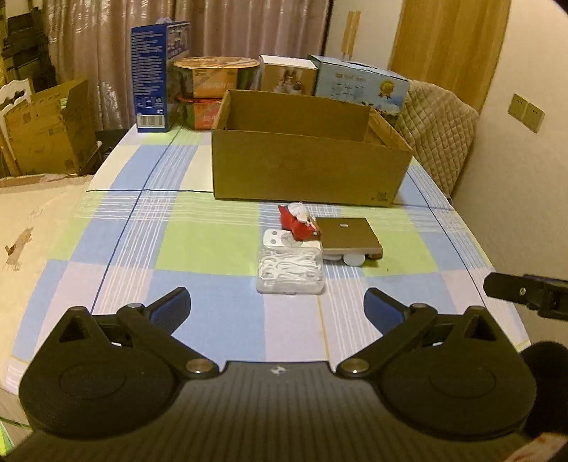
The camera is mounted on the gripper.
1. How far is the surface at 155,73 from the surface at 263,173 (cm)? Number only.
37.4
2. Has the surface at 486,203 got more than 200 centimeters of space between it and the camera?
no
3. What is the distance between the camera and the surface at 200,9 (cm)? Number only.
105.1
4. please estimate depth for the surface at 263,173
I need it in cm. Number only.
40.9
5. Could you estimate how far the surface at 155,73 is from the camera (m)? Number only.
0.485
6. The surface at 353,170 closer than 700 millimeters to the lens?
yes
